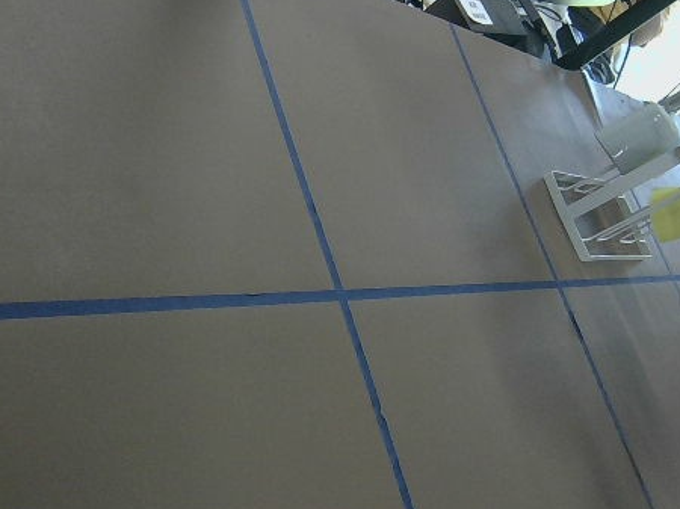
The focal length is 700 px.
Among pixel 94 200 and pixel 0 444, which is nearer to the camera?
pixel 0 444

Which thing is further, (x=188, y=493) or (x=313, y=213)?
(x=313, y=213)

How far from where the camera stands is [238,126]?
598 mm

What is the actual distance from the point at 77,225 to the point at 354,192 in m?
0.29

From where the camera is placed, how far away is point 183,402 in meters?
0.45

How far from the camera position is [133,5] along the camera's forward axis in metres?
0.57

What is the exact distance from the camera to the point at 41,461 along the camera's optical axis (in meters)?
0.37

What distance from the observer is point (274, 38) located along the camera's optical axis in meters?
0.69

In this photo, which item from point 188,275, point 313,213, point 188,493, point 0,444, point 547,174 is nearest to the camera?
point 0,444

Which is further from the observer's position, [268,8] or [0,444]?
[268,8]

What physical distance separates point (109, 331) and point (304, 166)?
26.6 cm

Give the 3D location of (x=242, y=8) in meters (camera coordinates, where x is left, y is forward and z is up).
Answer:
(0.094, 0.677, 0.237)

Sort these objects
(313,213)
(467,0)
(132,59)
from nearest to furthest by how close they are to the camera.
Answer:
(132,59), (313,213), (467,0)

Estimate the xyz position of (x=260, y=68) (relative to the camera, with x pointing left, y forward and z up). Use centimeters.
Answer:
(7.4, 65.4, 17.3)

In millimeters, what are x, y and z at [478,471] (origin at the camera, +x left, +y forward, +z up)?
(-121, 620, -191)

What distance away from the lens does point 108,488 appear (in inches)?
15.27

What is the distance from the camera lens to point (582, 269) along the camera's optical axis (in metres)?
0.95

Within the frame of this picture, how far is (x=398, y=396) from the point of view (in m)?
0.59

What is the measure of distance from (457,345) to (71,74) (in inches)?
16.38

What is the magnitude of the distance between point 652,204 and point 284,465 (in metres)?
0.67

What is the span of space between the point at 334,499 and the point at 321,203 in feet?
0.85

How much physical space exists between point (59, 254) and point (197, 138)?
0.17m

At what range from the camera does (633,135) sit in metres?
0.93
